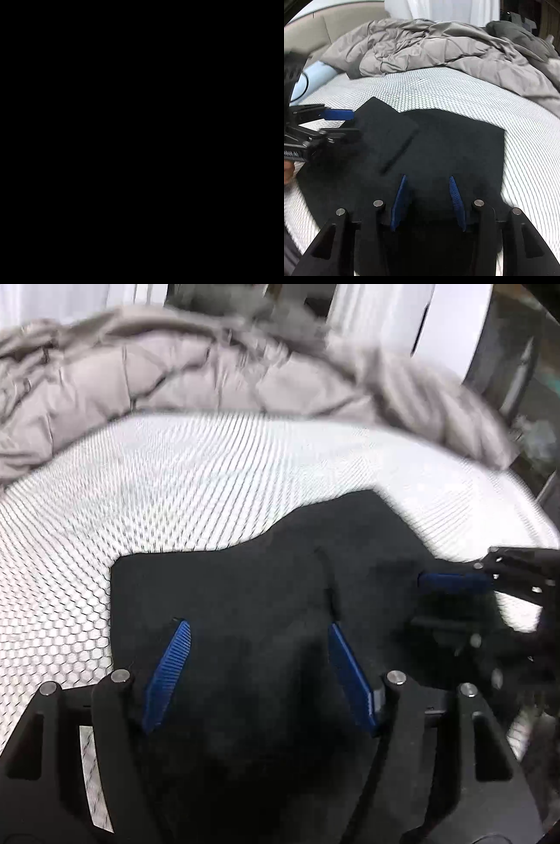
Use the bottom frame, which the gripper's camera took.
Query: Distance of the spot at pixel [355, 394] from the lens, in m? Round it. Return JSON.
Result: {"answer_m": 0.55}
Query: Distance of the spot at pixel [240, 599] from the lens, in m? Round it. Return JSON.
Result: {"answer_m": 0.20}
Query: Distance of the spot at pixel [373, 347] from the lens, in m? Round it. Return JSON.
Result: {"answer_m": 0.48}
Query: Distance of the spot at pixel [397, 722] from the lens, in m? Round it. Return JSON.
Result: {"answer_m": 0.06}
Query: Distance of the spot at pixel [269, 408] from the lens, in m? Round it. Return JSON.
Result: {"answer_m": 0.48}
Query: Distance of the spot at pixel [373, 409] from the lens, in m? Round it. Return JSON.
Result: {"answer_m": 0.57}
